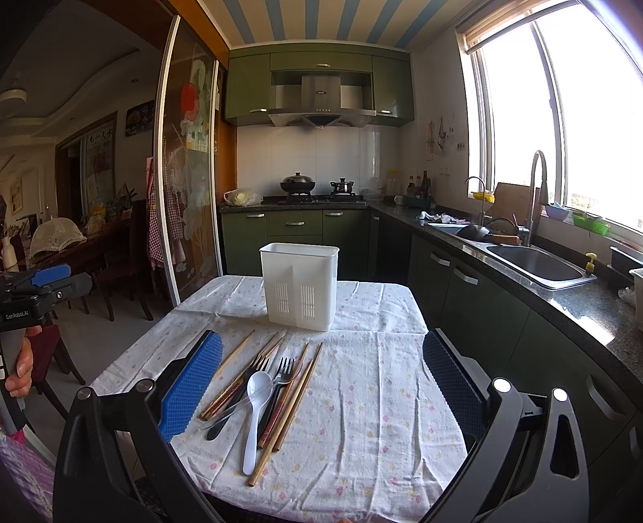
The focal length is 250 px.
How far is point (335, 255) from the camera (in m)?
0.443
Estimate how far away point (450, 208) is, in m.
1.689
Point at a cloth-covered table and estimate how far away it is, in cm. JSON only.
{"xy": [382, 402], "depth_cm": 30.6}
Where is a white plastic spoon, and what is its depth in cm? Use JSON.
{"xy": [254, 410], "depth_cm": 28.8}
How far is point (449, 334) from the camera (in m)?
0.820
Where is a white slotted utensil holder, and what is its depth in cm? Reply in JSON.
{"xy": [299, 286], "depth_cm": 46.0}
